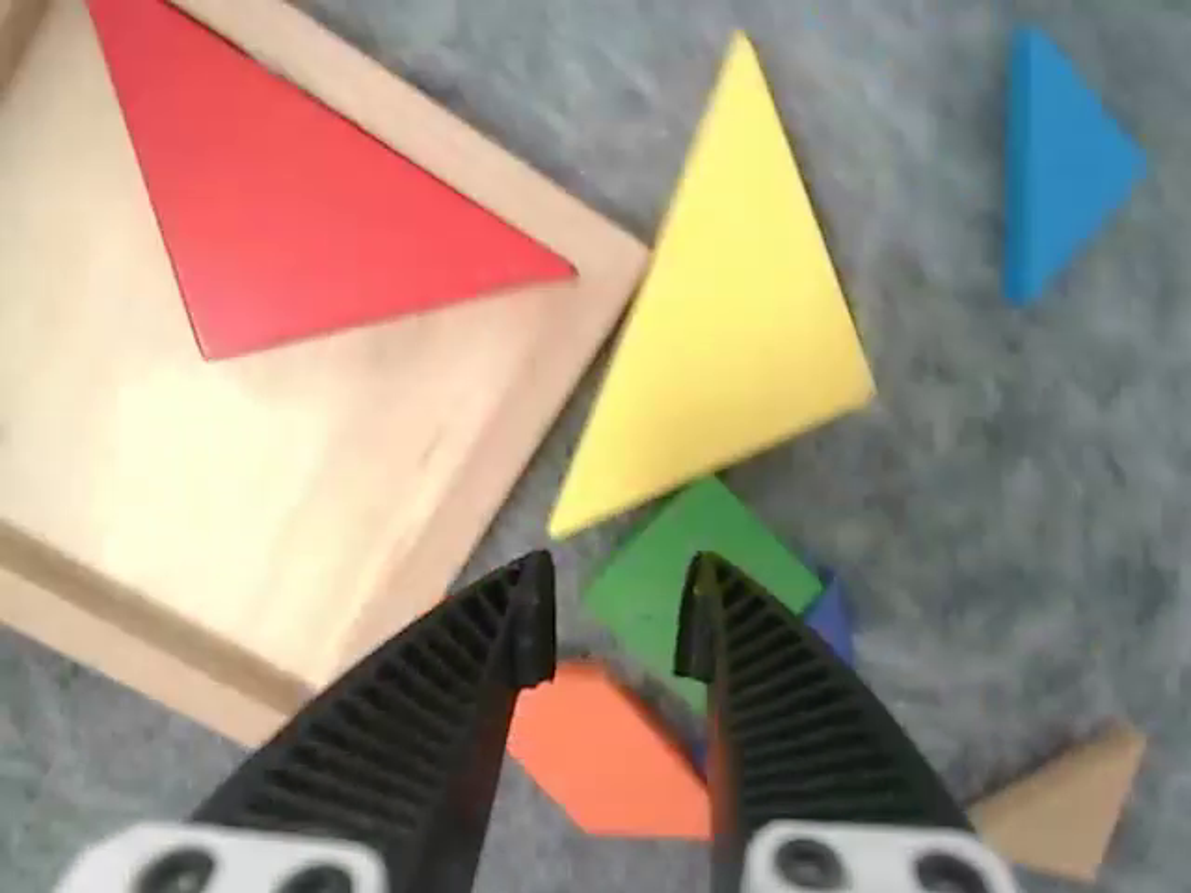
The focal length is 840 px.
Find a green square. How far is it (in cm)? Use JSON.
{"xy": [745, 547], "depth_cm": 16.5}
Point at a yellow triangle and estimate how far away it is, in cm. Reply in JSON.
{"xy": [734, 356], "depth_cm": 15.7}
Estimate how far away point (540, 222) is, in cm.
15.2
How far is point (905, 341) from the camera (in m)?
0.167
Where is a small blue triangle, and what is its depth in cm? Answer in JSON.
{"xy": [1061, 159], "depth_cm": 15.5}
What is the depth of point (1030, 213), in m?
0.156
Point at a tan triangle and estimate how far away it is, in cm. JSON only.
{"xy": [1061, 810], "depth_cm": 17.9}
